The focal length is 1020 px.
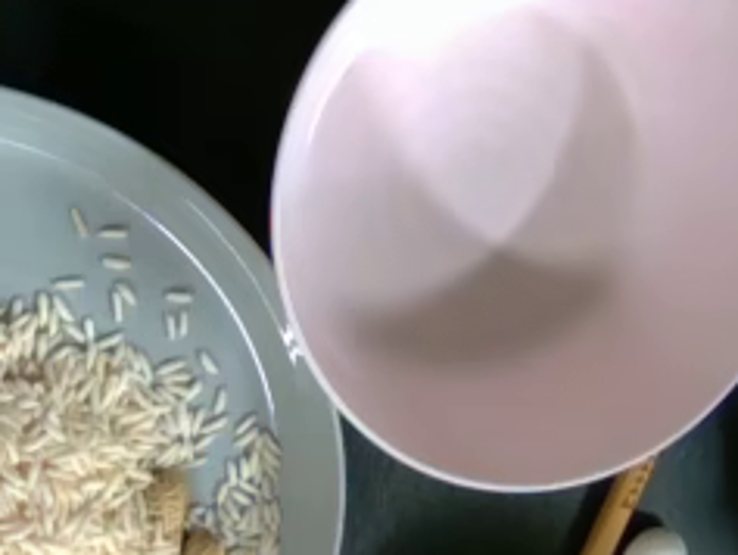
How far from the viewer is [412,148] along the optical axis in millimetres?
237

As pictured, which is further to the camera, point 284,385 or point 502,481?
point 284,385

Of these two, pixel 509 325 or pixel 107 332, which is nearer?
pixel 107 332

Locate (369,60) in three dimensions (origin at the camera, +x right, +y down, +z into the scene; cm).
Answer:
(0.0, -4.8, 22.7)

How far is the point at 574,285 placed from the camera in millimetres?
254

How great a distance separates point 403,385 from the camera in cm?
22.5

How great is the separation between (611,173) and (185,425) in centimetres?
12.0

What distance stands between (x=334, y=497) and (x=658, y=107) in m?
0.12

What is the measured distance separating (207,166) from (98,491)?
7.6 centimetres

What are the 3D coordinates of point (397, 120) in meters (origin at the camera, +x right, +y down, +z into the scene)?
(0.006, -0.036, 0.234)

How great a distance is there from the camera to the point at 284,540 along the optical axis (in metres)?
0.24

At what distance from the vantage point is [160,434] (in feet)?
0.75

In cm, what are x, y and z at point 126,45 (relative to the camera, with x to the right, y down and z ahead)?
(-5.2, -4.9, 21.8)

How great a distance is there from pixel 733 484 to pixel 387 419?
0.13 m

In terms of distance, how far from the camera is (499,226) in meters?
0.25

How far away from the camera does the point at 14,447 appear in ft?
0.69

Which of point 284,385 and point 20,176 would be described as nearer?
point 20,176

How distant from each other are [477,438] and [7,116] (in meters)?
0.12

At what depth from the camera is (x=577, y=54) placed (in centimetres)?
24.1

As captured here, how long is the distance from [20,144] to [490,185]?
0.355ft

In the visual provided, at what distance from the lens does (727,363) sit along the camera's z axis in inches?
8.87
